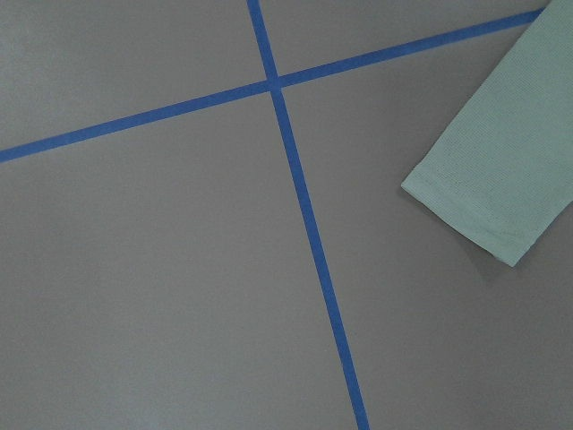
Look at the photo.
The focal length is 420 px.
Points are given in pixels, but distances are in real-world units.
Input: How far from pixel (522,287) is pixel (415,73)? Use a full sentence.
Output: A straight line from pixel (415,73) to pixel (522,287) would be 8.3 inches long.
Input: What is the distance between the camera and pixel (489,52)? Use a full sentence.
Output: The z-distance from the camera to pixel (489,52) is 14.3 inches.
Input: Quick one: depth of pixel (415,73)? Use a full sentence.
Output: Pixel (415,73) appears at a camera distance of 14.3 inches.
